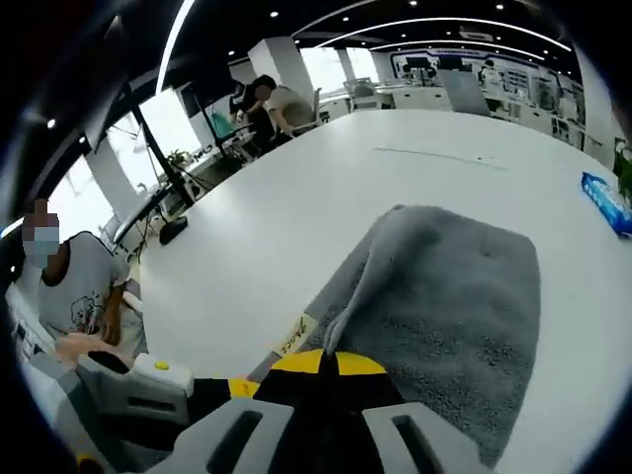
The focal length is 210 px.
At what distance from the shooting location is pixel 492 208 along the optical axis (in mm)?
195

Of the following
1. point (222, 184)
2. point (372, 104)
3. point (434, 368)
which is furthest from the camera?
point (372, 104)

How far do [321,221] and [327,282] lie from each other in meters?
0.103

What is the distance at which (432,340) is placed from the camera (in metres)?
0.120

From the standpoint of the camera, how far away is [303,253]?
0.770 ft

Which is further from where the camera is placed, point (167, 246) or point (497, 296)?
point (167, 246)

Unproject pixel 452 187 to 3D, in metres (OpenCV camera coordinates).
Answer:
(0.183, -0.094, 0.247)

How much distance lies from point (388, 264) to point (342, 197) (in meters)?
0.169

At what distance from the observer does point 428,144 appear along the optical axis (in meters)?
0.381

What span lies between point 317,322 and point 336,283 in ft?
0.135

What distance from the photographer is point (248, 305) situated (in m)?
0.202

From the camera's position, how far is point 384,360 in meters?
0.119

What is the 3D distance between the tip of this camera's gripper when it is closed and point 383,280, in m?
0.054

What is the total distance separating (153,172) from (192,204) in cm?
27.5

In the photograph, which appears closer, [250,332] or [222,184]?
[250,332]

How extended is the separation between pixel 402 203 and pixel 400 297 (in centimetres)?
14.7

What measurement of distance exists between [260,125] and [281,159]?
66.73 inches

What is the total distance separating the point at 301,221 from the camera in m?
0.283

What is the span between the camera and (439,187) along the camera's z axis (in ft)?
0.833

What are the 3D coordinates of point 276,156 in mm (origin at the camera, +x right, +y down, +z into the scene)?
(-158, -320, 626)

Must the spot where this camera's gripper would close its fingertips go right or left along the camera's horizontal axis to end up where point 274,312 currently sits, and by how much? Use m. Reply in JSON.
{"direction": "left", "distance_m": 0.059}

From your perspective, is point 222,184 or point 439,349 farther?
point 222,184

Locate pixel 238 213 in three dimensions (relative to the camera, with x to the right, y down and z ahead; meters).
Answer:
(-0.166, -0.076, 0.375)

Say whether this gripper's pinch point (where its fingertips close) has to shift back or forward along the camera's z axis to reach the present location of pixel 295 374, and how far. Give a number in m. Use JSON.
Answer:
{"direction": "back", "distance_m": 0.051}

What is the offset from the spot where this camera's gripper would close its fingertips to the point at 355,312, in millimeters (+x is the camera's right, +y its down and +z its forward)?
(11, -13, 15)

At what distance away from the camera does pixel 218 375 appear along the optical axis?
148mm

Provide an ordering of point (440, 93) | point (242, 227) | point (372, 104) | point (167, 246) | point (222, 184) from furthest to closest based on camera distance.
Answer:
point (372, 104)
point (440, 93)
point (222, 184)
point (167, 246)
point (242, 227)
